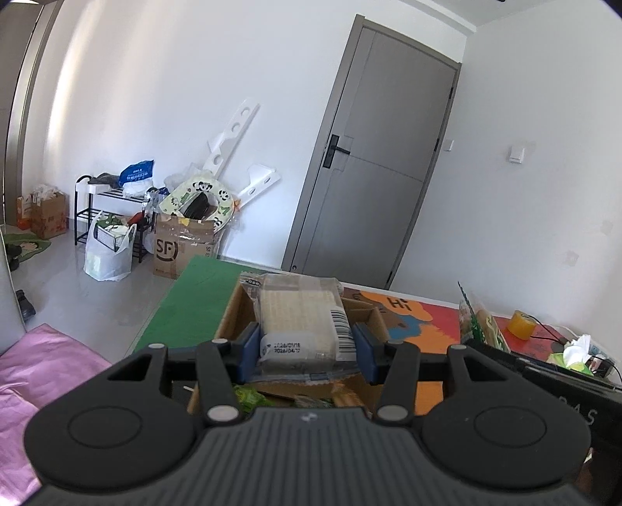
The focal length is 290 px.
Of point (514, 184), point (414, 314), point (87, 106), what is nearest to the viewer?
point (414, 314)

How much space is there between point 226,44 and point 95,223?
1390mm

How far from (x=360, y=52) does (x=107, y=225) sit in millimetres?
1934

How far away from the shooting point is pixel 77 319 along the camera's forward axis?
108.0 cm

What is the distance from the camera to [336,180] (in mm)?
1878

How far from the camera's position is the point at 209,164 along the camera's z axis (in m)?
1.657

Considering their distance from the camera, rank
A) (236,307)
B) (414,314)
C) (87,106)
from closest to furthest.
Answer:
(236,307) → (414,314) → (87,106)

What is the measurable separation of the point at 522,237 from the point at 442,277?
610mm

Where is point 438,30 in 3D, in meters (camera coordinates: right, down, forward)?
(0.962, -1.689, 1.466)

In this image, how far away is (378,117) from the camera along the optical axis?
173.4 cm

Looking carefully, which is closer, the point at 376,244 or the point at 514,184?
the point at 514,184

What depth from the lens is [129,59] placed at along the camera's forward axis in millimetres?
1357

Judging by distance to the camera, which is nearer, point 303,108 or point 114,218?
point 114,218

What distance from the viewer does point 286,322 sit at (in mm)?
139

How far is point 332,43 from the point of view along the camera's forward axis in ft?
4.925

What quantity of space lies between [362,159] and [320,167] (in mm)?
295

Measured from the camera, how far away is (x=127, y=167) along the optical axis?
1.539 metres

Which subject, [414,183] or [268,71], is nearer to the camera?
[268,71]

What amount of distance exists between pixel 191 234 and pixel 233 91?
94.3cm

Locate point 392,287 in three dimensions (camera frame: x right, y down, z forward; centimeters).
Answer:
(64.5, 21.3, 216.4)

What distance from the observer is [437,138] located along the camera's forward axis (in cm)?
181.8

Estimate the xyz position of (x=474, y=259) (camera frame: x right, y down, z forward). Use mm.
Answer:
(867, -4, 1336)

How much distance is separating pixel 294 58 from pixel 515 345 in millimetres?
1882
